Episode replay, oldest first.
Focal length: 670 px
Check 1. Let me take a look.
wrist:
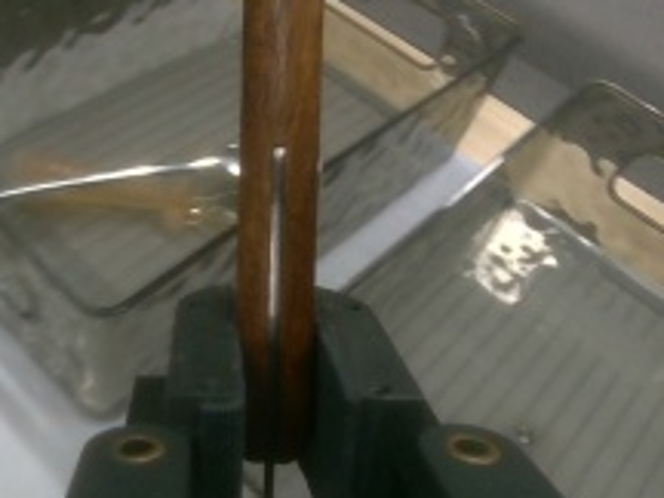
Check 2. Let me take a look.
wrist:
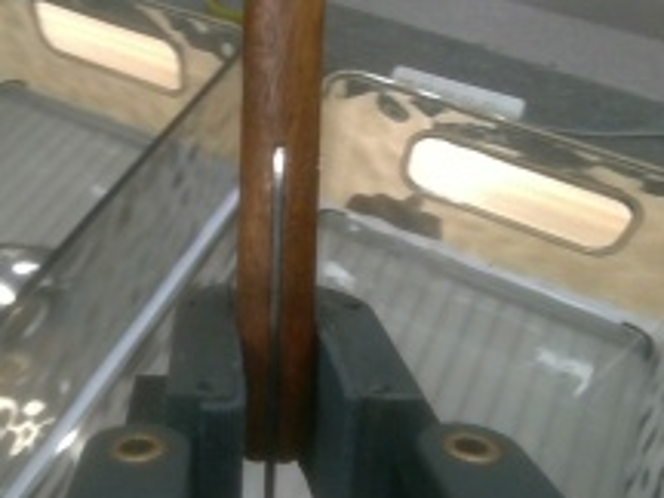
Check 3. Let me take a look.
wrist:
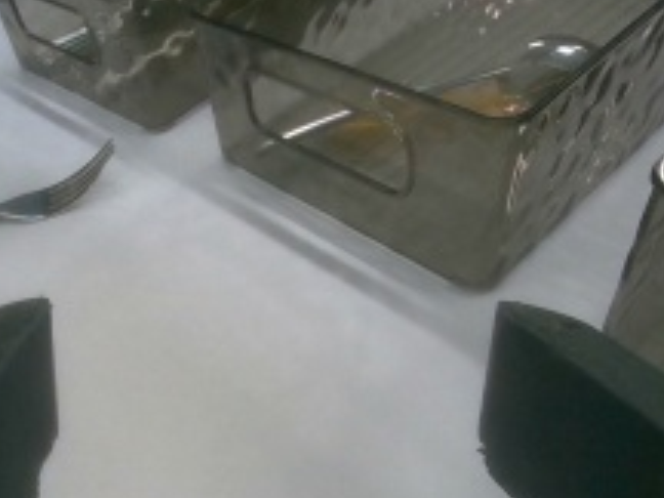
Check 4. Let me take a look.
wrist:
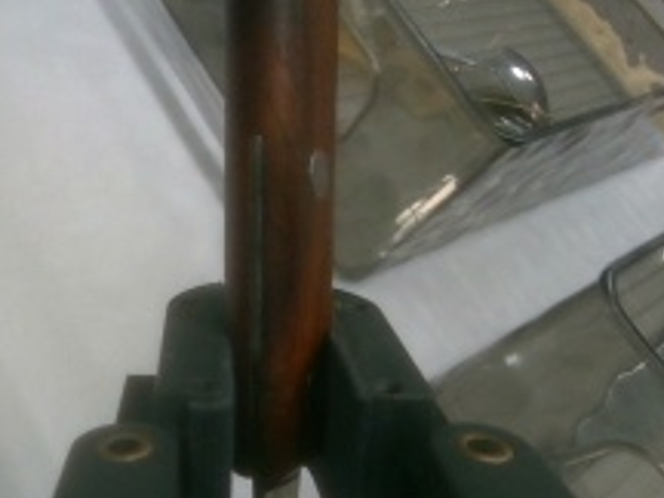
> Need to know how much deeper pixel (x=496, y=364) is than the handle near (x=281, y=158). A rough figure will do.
Estimated 109mm.
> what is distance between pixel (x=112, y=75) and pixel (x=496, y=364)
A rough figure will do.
Just about 154mm.
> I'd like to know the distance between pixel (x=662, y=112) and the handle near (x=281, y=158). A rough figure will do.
About 225mm.
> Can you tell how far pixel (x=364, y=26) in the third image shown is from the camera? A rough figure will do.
379mm or so.
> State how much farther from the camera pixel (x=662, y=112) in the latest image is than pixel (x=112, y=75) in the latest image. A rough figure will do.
I'd say 43mm.
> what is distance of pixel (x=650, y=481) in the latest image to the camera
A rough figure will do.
It's roughly 166mm from the lens.
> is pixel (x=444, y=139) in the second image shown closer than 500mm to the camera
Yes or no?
yes
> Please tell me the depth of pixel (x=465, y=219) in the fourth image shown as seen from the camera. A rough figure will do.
Depth: 240mm.
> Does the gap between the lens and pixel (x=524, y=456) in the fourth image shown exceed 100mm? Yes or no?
no
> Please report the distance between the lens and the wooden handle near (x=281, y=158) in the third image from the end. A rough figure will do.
It's 90mm away.
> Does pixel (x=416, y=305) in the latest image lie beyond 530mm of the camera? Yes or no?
no
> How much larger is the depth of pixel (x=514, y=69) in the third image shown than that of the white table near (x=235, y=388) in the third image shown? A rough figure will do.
Approximately 110mm.
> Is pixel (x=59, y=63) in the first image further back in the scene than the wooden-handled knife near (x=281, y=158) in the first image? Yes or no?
yes
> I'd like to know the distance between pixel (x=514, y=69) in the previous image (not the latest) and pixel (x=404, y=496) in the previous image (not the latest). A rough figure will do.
Looks like 222mm.
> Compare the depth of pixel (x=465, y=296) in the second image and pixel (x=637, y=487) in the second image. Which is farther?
Pixel (x=465, y=296) in the second image lies farther out.
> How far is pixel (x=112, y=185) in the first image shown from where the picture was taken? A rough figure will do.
296mm.
